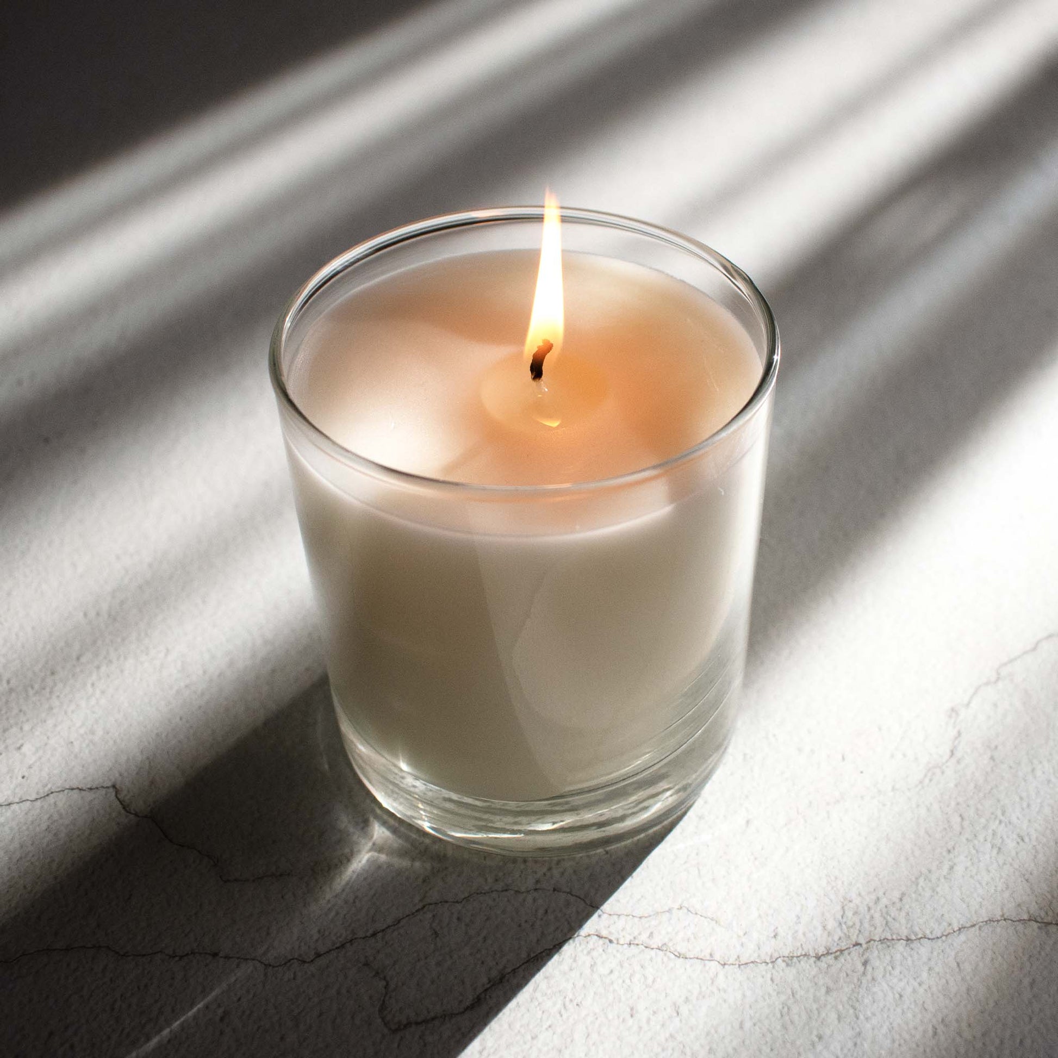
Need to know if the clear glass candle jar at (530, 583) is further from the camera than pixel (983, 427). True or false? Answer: false
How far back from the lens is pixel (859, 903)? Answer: Its depth is about 34.2 centimetres.
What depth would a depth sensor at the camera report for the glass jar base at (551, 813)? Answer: It's roughly 33.9 centimetres from the lens.
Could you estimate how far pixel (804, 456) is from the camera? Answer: Its depth is about 44.4 centimetres.
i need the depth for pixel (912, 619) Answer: Roughly 39.7 centimetres.
